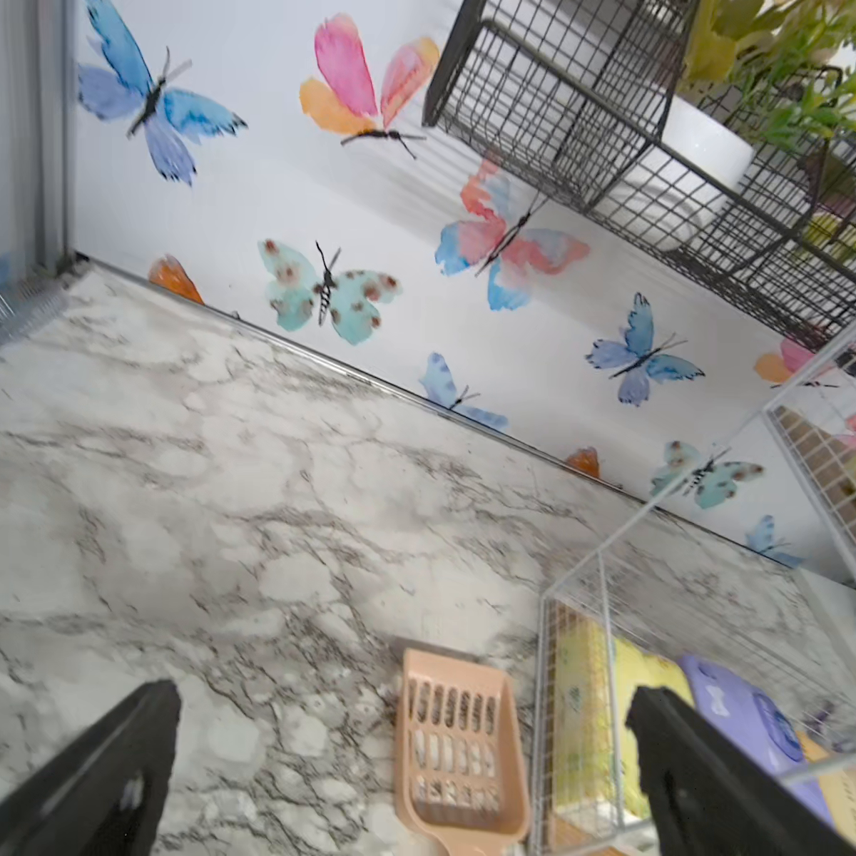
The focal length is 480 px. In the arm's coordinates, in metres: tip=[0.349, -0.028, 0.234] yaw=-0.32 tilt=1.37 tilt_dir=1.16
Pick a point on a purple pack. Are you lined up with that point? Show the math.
Purple pack: pixel (737, 708)
Going straight down, the gripper lands: below the image
Error right in the image ≈ 0.344 m
Error up in the image ≈ 0.116 m
Image right, in the arm's axes = (cos(yaw), sin(yaw)) = (cos(-0.32), sin(-0.32)) = (0.949, -0.315)
Image up, in the arm's axes = (-sin(yaw), cos(yaw)) = (0.315, 0.949)
Move = error right · image right + error up · image up = 0.344 · (0.949, -0.315) + 0.116 · (0.315, 0.949) = (0.363, 0.002) m
New position = tip + move = (0.349, -0.028) + (0.363, 0.002) = (0.712, -0.026) m
Distance to move = √(0.363² + 0.002²) = 0.363 m
Lined up (within 0.02 m)? 0.363 ≥ 0.02, so no
